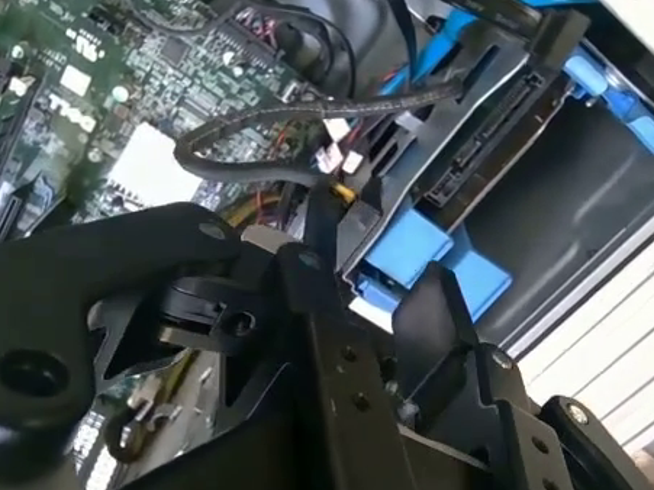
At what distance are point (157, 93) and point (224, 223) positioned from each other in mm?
233

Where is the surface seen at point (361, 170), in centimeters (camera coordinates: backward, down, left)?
(-27.8, -3.6, -1.7)

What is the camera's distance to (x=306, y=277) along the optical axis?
111 mm

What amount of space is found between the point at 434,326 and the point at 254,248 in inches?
1.81

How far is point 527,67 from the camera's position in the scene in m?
0.187

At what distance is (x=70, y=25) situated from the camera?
0.308 m

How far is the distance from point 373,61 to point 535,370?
263 millimetres

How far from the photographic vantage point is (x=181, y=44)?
309 millimetres

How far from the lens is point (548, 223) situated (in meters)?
0.244

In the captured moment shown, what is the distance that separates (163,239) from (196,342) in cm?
1.9

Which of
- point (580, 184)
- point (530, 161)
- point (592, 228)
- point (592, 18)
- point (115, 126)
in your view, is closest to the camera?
point (592, 18)

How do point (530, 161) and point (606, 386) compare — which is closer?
point (530, 161)

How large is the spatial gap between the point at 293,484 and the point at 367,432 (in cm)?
1.2

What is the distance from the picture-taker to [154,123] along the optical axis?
329 millimetres

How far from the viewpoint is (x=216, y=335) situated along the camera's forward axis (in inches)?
4.10

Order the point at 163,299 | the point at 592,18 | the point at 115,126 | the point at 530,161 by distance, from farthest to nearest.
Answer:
the point at 115,126 > the point at 530,161 > the point at 592,18 > the point at 163,299

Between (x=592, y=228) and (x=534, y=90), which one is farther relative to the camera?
(x=592, y=228)

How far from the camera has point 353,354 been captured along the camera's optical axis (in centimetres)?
9.2

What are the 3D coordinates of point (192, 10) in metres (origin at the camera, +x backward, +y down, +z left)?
(-0.302, -0.119, 0.068)

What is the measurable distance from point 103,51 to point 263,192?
11.6 centimetres

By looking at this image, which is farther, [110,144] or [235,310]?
[110,144]

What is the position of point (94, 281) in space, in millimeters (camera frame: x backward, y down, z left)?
(-84, 5, 34)

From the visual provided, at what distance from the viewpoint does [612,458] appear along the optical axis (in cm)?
10.1
